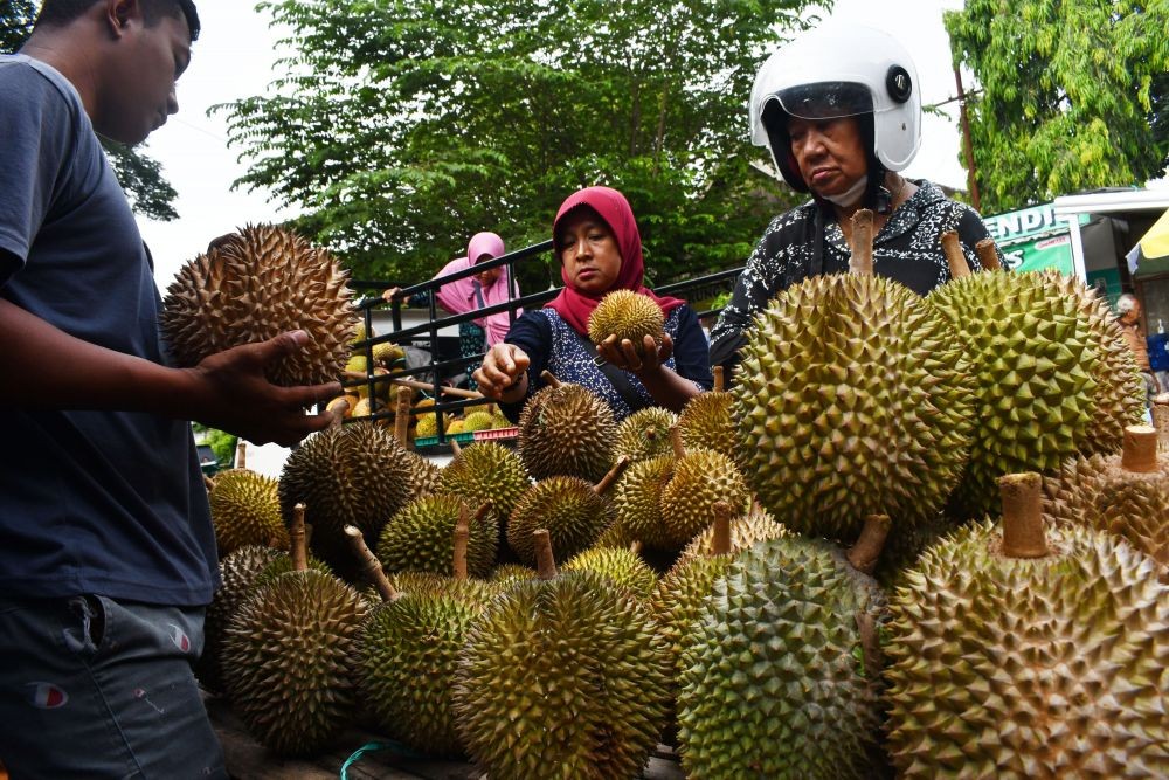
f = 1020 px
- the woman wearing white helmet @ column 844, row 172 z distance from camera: 158.4 cm
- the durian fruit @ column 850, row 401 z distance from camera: 91.4 cm
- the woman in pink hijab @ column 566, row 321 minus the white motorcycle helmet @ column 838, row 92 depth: 62.2 cm
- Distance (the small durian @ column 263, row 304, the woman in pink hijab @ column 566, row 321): 109.8 cm
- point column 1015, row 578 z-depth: 80.2 cm
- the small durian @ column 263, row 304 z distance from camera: 111.6 cm
